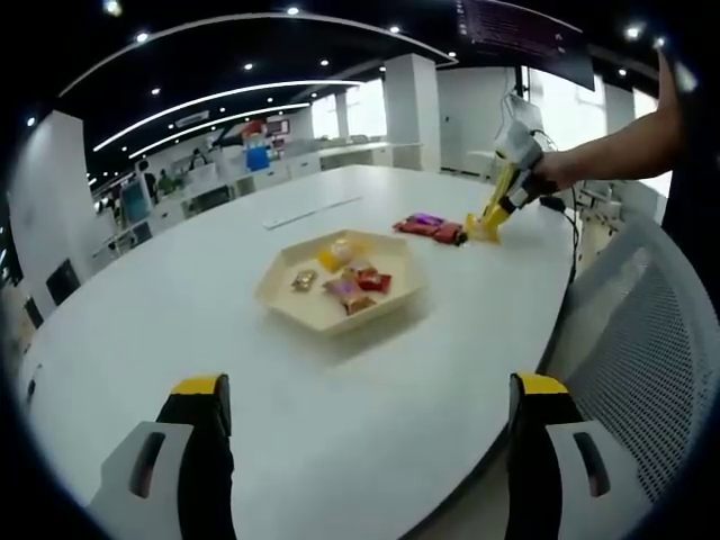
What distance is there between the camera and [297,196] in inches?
30.99

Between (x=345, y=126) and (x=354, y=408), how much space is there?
20.374 ft

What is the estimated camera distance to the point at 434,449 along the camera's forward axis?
13.5 centimetres

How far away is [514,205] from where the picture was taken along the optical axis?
1.091 feet

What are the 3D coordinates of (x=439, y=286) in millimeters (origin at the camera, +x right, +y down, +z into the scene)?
(92, 15, 298)

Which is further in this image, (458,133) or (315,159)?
(458,133)

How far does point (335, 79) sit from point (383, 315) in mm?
6286

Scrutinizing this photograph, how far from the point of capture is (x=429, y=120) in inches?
140.83

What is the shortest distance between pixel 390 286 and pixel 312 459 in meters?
0.218

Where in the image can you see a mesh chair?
(653, 360)

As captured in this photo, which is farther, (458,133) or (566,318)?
(458,133)

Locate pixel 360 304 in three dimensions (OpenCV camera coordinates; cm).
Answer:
(-0.8, 3.2, 25.1)

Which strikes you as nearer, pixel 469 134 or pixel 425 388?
pixel 425 388

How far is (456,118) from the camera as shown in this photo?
12.579ft

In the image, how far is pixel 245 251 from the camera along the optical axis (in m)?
0.449

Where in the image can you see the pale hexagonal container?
(338, 313)

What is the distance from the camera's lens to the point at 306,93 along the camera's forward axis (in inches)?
189.25

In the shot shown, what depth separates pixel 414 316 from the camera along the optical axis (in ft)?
0.846

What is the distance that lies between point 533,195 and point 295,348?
0.423m
